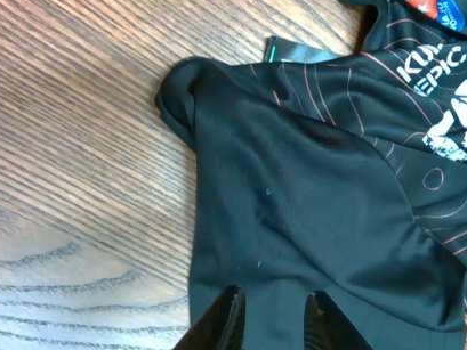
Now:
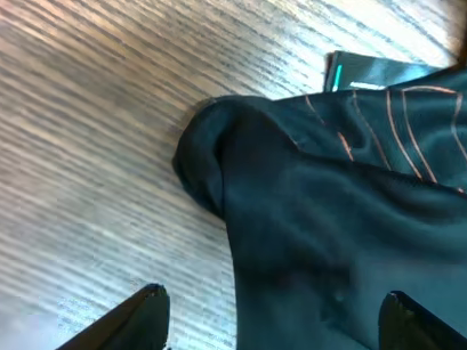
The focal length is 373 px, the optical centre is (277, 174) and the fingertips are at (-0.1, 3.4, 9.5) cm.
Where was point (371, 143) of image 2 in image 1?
[293, 97]
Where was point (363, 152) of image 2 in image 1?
[288, 103]
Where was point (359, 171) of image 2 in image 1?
[285, 112]
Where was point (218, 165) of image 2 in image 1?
[192, 96]
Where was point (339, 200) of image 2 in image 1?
[272, 126]
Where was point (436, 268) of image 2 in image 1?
[335, 182]
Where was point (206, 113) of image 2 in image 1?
[181, 65]
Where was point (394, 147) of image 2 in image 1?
[308, 102]
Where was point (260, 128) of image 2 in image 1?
[219, 78]
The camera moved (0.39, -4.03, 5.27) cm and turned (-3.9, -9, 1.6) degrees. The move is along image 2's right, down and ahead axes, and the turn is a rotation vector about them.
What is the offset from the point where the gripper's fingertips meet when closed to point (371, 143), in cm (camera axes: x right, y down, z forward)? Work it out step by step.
Match in image 1: (293, 97)
Lens distortion: small
Corrected for the turn = (293, 97) rotated by (3.9, 9, -1.6) degrees = (351, 67)
Shift in y = 67 - 143 = -76 px
Pixels from centre = 67 - 174 = -107 px
Depth = (focal length · move down - pixels from centre · move ahead) / shift = (373 · (-4.03) - (-107) · 5.27) / (-76) = (-1503.19 - (-563.89)) / (-76) = -939.3 / (-76) = 12.4 cm
Right of the camera = (x - centre x) · depth / focal length = (371 - 277) · 12.4 / 373 = 3.1 cm
Down from the camera = (y - centre y) · depth / focal length = (143 - 174) · 12.4 / 373 = -1.0 cm
From the fingertips = (right, down, depth) - fingertips = (3.1, -1.0, 12.4) - (-0.1, 3.4, 9.5) = (3.2, -4.4, 2.9) cm
Between the fingers? no
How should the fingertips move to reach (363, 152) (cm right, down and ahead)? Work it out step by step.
Match in image 1: (288, 103)
Lens distortion: small
Corrected for the turn = (288, 103) rotated by (3.9, 9, -1.6) degrees = (346, 74)
Shift in y = 74 - 152 = -78 px
Pixels from centre = 74 - 174 = -100 px
Depth = (focal length · move down - pixels from centre · move ahead) / shift = (373 · (-4.03) - (-100) · 5.27) / (-78) = (-1503.19 - (-527)) / (-78) = -976.19 / (-78) = 12.5 cm
Right of the camera = (x - centre x) · depth / focal length = (363 - 277) · 12.5 / 373 = 2.9 cm
Down from the camera = (y - centre y) · depth / focal length = (152 - 174) · 12.5 / 373 = -0.7 cm
From the fingertips = (right, down, depth) - fingertips = (2.9, -0.7, 12.5) - (-0.1, 3.4, 9.5) = (3.0, -4.1, 3.0) cm
Between the fingers? no
